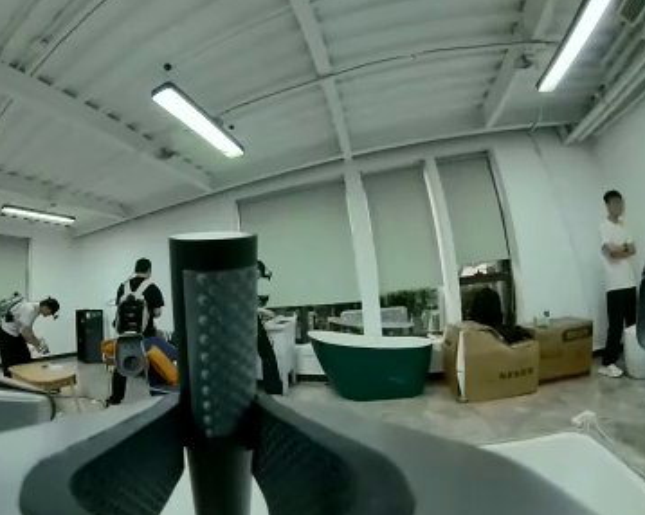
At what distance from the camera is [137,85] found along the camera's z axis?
1514 mm

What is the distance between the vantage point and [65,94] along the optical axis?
1230 millimetres

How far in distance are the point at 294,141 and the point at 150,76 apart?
1753 mm

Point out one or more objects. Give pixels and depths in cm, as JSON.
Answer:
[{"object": "green tub", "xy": [373, 362], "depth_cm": 250.8}]

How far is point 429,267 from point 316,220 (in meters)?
1.457

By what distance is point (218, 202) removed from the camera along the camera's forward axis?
3563 mm

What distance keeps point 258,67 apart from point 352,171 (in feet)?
6.042

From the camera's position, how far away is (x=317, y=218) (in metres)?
3.510

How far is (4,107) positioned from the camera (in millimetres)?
975

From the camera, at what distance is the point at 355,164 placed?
339.3cm

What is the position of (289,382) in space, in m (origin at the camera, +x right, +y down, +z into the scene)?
(-0.331, 1.483, 3.085)

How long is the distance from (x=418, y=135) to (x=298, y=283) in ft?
7.314

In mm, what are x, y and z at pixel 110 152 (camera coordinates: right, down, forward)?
(-2128, -1160, 2142)

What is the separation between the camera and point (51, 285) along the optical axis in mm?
3188

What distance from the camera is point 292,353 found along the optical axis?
317.4 centimetres

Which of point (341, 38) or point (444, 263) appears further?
point (444, 263)
